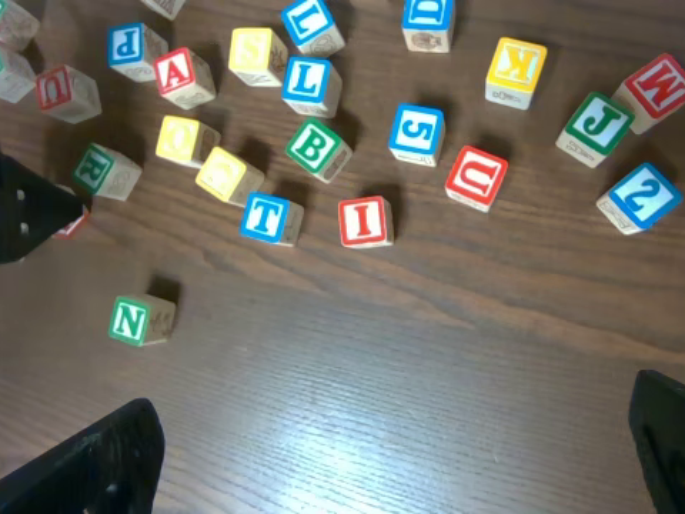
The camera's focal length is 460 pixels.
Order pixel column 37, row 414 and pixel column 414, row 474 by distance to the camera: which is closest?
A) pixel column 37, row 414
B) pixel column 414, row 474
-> B
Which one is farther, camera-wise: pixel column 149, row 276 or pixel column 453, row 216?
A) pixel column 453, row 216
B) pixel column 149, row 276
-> B
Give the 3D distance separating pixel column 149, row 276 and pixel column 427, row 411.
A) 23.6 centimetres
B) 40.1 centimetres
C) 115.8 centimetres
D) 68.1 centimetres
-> A
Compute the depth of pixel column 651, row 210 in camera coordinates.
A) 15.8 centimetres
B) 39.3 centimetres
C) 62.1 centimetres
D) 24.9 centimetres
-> D
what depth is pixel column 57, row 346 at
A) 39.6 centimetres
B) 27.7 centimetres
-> A
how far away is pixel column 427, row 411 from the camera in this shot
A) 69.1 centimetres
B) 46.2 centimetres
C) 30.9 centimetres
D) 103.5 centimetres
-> C
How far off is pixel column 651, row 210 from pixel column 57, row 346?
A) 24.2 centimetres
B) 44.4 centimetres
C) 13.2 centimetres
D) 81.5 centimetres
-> B
